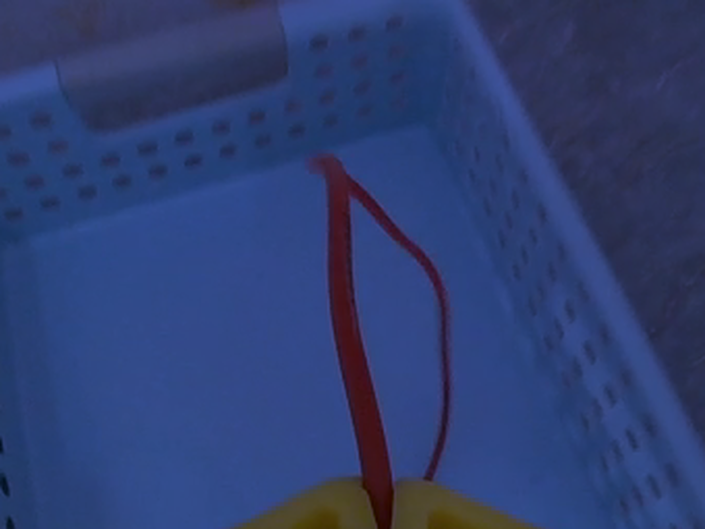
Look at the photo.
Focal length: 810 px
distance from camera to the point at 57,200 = 32.7 centimeters
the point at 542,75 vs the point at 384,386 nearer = The point at 384,386
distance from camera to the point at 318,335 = 32.1 centimeters
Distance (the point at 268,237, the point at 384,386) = 8.0 centimeters
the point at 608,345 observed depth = 24.5 centimeters
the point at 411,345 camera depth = 31.8 centimeters
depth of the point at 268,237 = 34.0 centimeters
